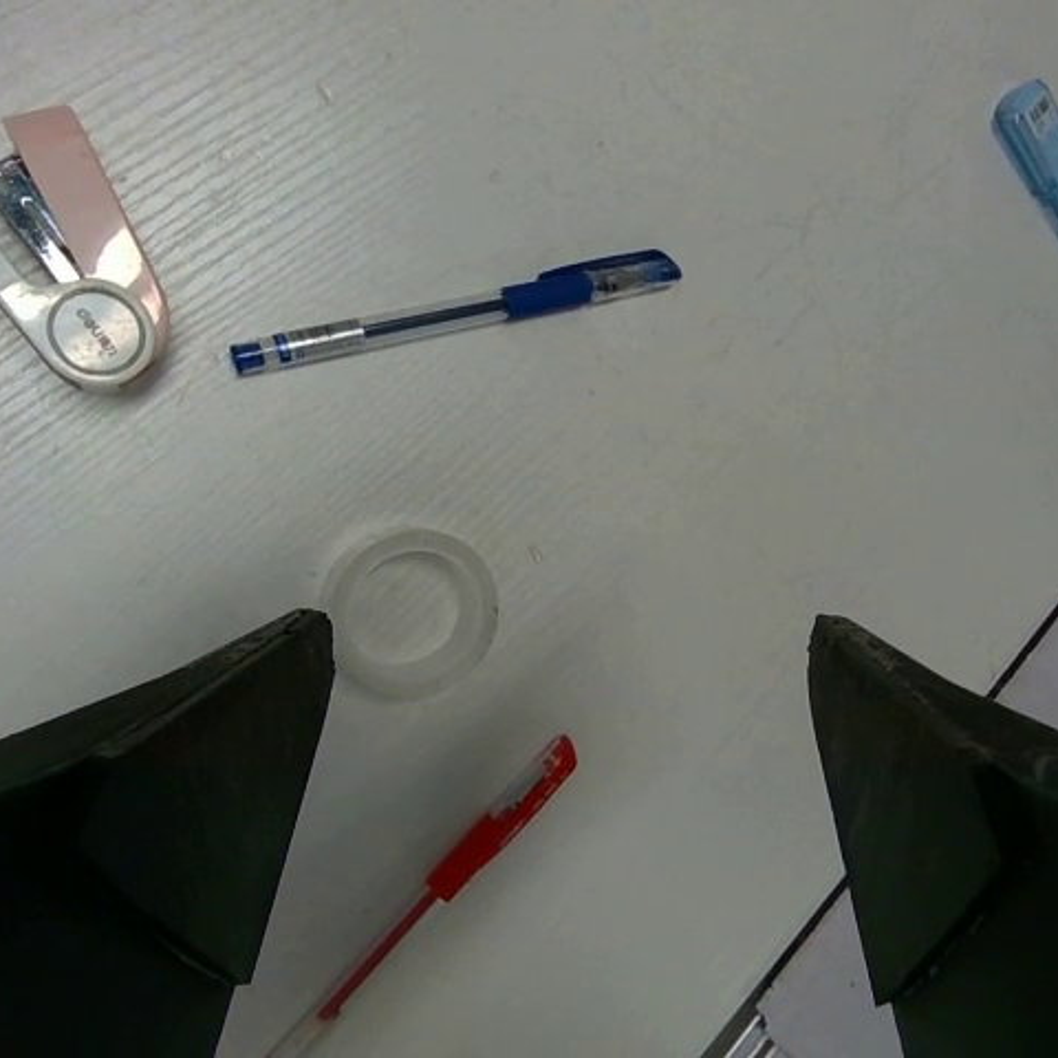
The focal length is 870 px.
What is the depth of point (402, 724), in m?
0.276
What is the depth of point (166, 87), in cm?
23.3
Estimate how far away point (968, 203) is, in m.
0.368
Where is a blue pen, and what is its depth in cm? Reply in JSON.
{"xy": [635, 274], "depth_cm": 29.4}
